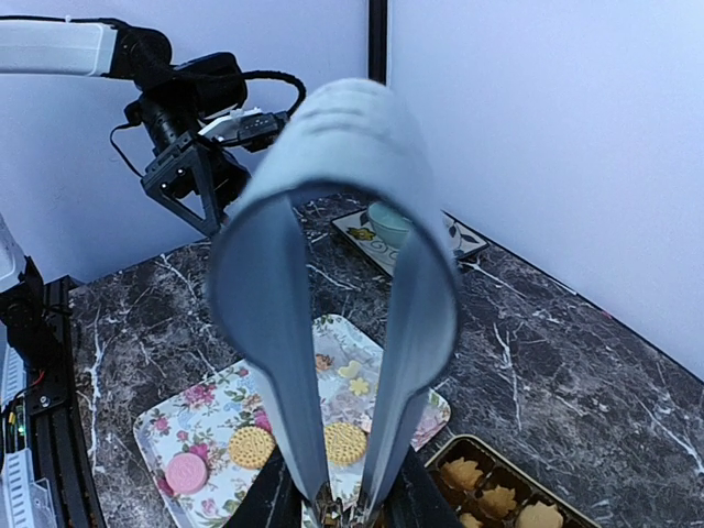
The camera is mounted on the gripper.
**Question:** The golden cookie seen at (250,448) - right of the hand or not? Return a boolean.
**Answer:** false

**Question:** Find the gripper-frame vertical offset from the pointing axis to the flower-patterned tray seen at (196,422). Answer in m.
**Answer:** down 0.228 m

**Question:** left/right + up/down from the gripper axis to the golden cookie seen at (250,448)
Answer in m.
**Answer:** left 0.092 m and down 0.222 m

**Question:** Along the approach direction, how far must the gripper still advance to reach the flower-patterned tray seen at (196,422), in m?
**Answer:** 0.196 m

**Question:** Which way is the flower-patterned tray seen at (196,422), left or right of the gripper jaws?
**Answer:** left

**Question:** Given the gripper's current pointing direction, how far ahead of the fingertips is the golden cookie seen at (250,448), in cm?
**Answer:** 16.3 cm

